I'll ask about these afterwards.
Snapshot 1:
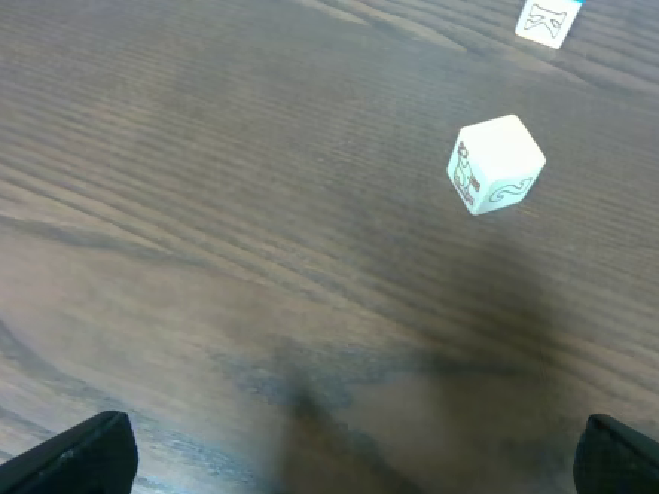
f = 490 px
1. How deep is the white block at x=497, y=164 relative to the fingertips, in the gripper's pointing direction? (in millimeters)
135 mm.
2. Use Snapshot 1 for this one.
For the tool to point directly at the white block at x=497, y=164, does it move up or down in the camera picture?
Up.
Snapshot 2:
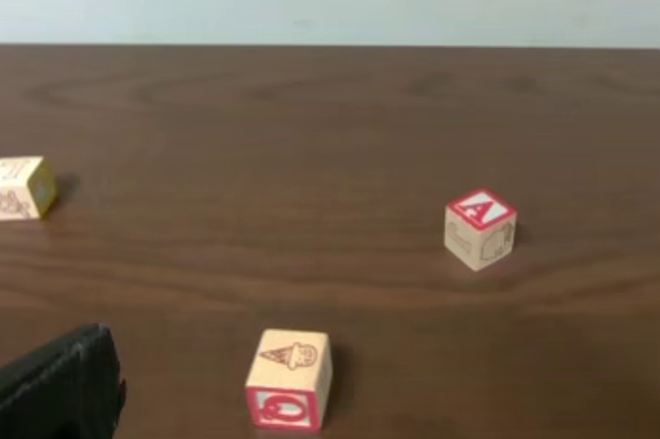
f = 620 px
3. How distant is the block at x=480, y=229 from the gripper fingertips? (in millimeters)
248 mm.
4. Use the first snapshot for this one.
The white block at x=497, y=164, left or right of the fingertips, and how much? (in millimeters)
63 mm right.
